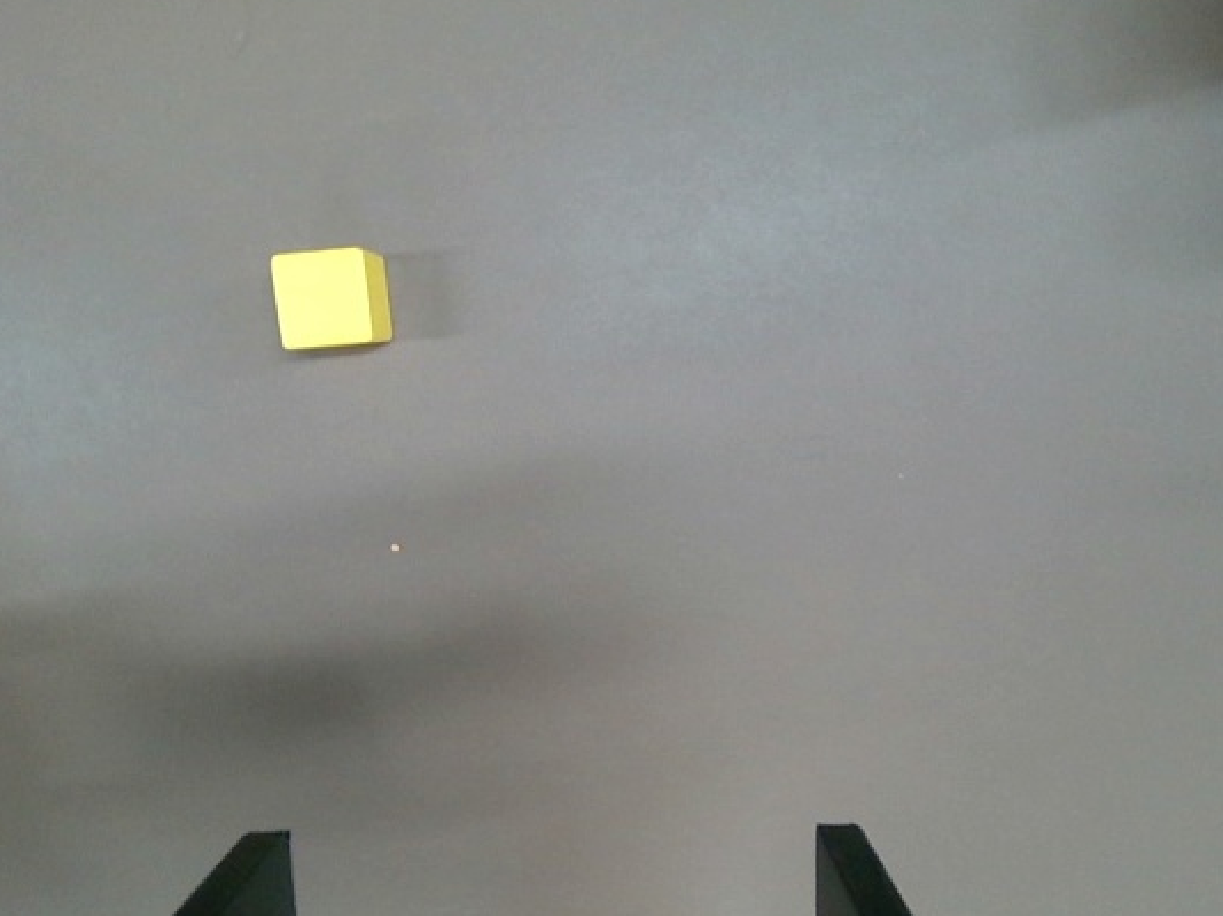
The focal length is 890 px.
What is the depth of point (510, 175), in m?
0.508
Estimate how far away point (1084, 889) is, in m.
0.599
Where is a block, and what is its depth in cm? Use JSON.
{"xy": [331, 299], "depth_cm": 47.2}
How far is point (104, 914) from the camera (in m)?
0.606
